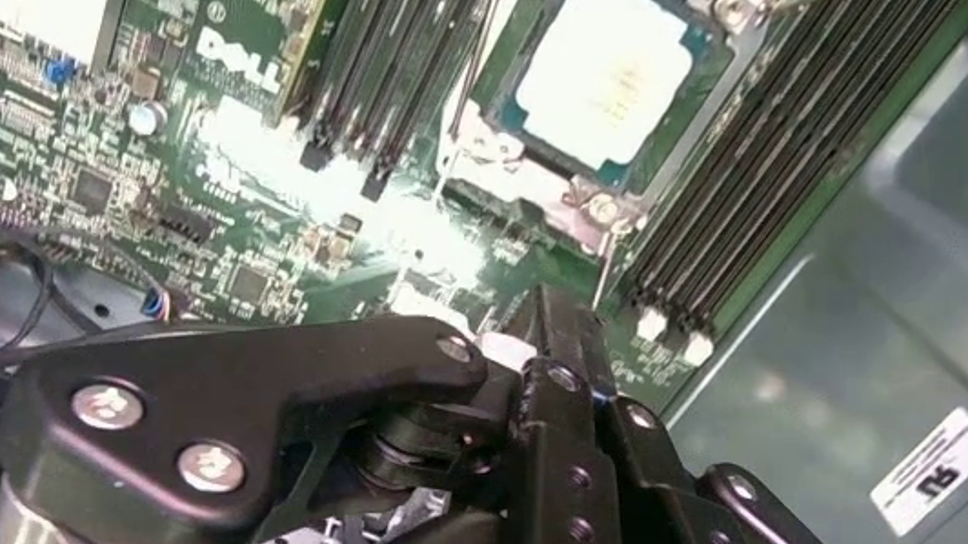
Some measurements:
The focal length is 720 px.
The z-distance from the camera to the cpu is nine inches.
